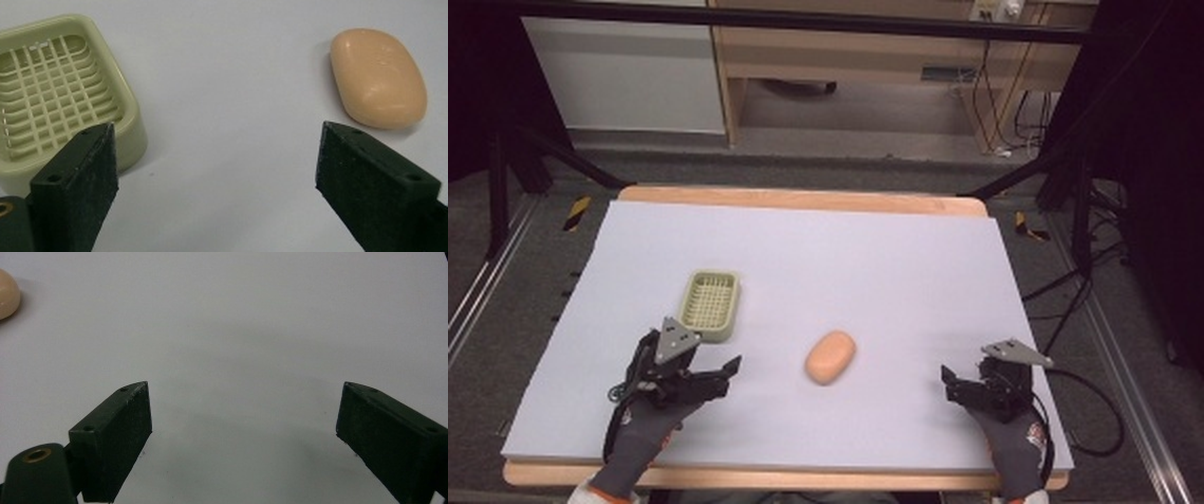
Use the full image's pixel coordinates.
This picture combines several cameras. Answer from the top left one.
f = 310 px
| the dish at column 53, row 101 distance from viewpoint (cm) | 19.2 |
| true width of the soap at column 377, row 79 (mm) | 56 |
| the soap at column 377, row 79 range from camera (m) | 0.198 |
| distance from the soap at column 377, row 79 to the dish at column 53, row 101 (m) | 0.210 |
